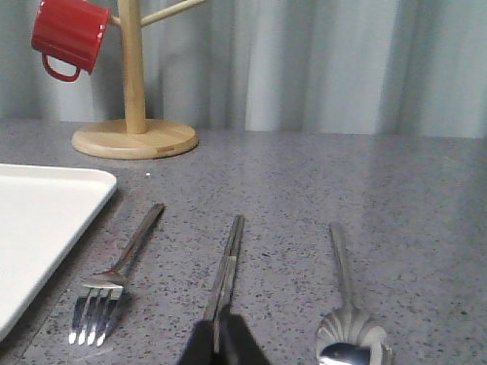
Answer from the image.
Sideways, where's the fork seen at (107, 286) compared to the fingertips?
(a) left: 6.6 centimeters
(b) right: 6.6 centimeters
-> (a) left: 6.6 centimeters
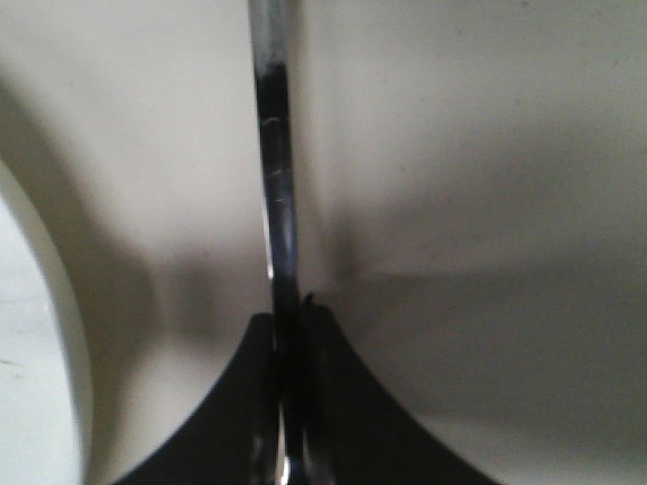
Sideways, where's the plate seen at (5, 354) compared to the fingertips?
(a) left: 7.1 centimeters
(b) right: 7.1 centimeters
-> (a) left: 7.1 centimeters
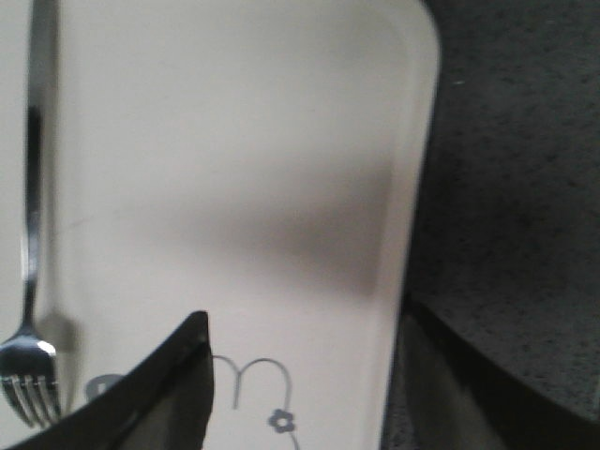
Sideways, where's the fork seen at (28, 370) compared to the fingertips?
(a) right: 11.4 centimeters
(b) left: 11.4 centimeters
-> (b) left: 11.4 centimeters
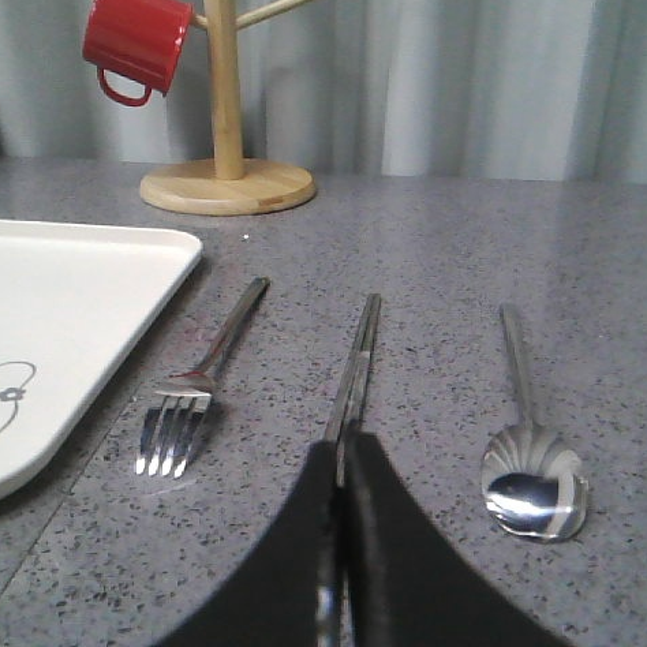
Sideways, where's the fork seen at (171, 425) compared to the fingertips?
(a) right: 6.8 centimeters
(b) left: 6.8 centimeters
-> (b) left: 6.8 centimeters
